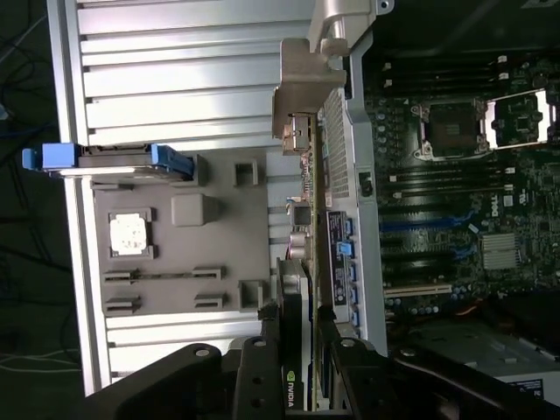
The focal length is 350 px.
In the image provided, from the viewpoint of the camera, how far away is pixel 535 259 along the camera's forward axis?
17.28 inches

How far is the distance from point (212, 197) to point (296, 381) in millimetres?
302

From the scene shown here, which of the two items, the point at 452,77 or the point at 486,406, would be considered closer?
the point at 486,406

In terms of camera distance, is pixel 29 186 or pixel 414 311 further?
pixel 29 186

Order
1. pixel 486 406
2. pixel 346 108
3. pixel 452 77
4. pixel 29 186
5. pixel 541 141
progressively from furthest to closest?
pixel 29 186, pixel 452 77, pixel 541 141, pixel 346 108, pixel 486 406

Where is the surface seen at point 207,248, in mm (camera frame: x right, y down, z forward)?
(-92, 43, 444)

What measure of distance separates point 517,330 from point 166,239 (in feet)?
1.368

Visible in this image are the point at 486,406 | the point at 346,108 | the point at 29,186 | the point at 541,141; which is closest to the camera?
the point at 486,406

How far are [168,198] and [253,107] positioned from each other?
0.525 ft

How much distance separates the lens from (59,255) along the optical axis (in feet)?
4.170

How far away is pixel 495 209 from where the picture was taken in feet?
1.428

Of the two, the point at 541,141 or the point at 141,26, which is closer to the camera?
the point at 541,141

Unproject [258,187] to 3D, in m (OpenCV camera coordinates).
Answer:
(-0.026, -0.034, 0.443)

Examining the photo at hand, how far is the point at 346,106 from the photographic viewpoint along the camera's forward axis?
0.294 meters

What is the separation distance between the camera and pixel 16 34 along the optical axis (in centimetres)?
127.1

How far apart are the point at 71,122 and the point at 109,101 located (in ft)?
0.186

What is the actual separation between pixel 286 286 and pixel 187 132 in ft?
1.145

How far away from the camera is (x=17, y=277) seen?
1279 millimetres

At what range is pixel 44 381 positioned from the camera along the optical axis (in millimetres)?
1304

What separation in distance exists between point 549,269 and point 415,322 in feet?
0.637

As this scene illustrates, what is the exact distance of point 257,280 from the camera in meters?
0.438

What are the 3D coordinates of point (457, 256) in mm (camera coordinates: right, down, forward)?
(225, 54, 433)

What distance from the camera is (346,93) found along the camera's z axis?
0.293 m
